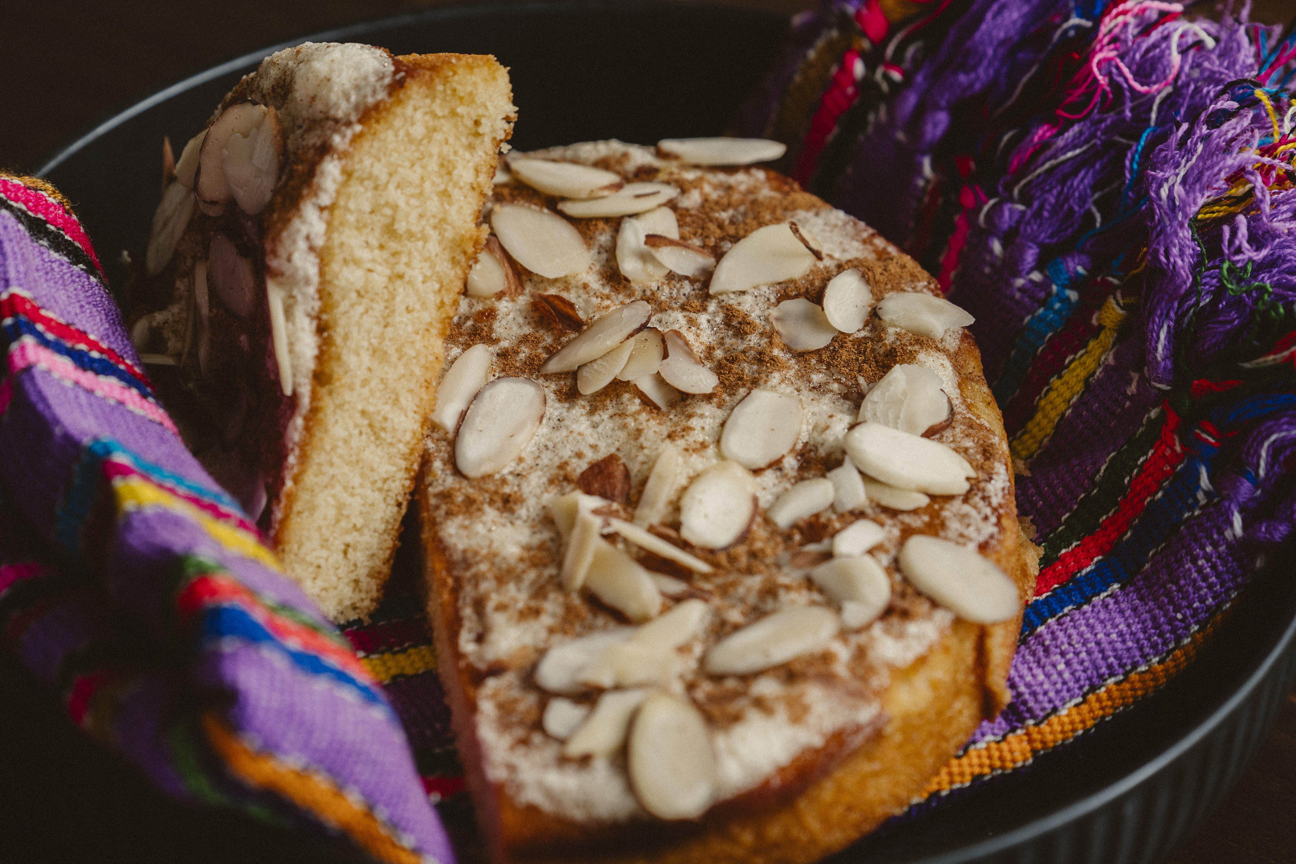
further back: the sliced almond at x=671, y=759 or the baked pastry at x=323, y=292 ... The baked pastry
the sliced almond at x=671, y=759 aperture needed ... 0.5 inches
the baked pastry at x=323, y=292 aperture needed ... 2.1 inches
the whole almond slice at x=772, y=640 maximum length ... 0.8 inches
